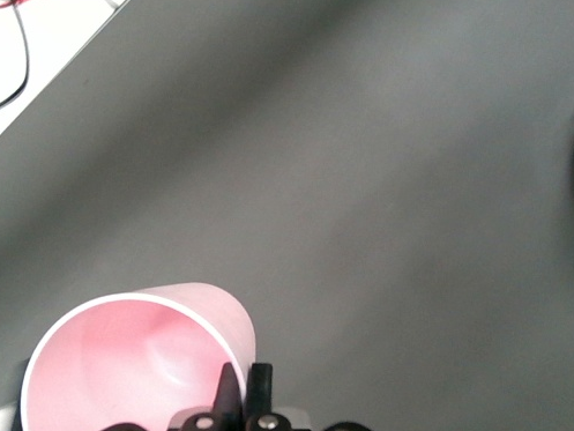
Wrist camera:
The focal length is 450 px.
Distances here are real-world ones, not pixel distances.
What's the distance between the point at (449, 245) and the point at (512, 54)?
23.6 centimeters
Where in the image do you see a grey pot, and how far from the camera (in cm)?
I can't find the grey pot in this picture.
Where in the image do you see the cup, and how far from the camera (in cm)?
(143, 358), 20.5 centimeters
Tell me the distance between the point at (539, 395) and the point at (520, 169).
28.9 centimeters
